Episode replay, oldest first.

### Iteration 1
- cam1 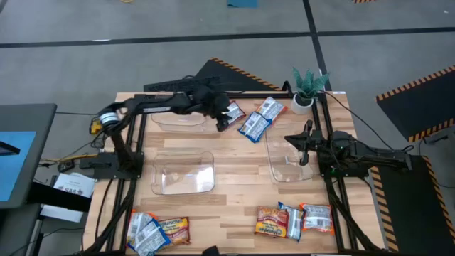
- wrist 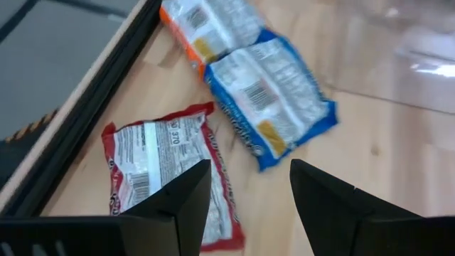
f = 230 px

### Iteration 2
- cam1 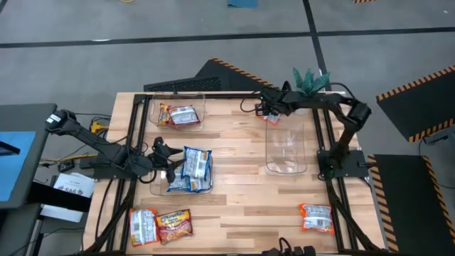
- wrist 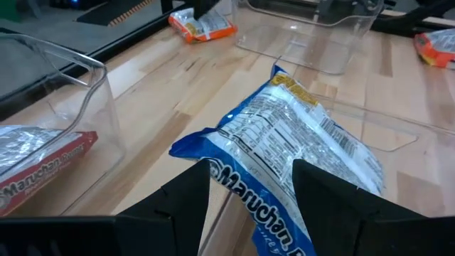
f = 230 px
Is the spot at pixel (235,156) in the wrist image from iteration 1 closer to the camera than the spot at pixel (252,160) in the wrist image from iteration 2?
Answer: no
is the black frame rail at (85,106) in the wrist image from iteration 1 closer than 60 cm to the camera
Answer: yes
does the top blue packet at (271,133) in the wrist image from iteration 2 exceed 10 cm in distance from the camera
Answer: yes
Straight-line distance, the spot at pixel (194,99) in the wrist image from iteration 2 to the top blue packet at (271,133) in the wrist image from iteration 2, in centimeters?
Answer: 24.4 cm
